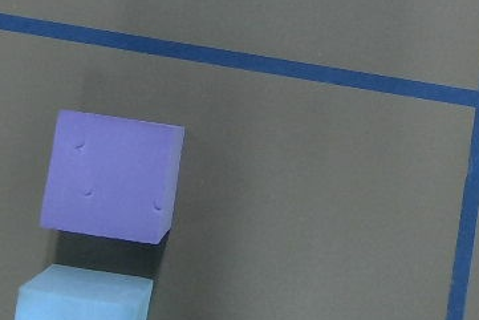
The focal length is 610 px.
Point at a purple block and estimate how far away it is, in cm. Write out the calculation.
Location: (112, 179)
Edge pixels: (103, 235), (121, 118)
Apparent size = √((121 − 103)² + (235 − 118)²) = 118 px
True size ≈ 5.9 cm
Depth = focal length × true size ÷ apparent size = 610 × 5.9 ÷ 118 = 30.5 cm
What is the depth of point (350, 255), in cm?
36.4
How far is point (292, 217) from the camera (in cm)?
36.6
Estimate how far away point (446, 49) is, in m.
0.373
